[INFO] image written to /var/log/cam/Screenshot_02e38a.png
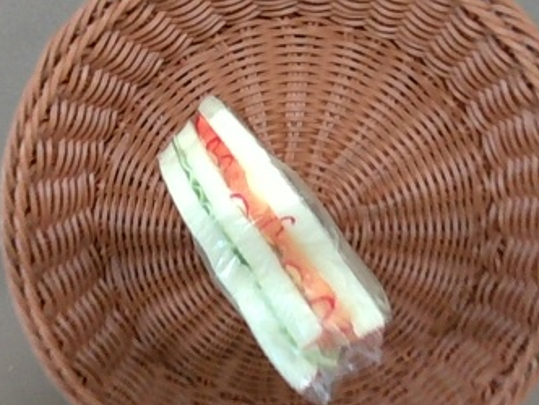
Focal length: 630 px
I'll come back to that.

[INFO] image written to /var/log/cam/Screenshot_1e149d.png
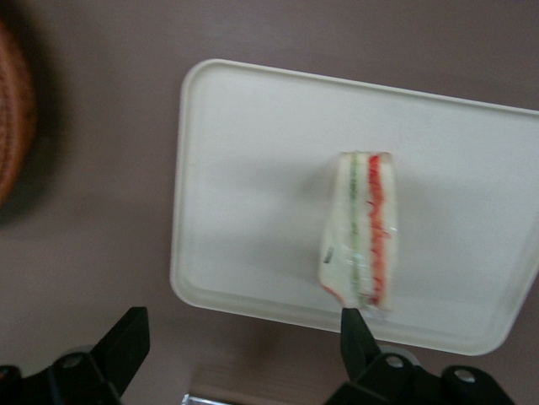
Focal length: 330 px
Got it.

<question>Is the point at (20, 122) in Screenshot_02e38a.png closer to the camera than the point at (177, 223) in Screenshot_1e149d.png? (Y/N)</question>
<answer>Y</answer>
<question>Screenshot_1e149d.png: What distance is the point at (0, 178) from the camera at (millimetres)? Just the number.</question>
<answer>298</answer>
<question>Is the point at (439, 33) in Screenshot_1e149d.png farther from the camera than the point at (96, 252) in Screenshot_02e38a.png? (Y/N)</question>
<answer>N</answer>
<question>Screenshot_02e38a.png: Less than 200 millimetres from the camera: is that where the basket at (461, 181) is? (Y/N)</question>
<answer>N</answer>
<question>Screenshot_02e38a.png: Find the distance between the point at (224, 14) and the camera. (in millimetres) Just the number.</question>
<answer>328</answer>
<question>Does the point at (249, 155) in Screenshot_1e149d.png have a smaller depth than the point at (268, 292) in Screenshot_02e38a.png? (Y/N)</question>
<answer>N</answer>
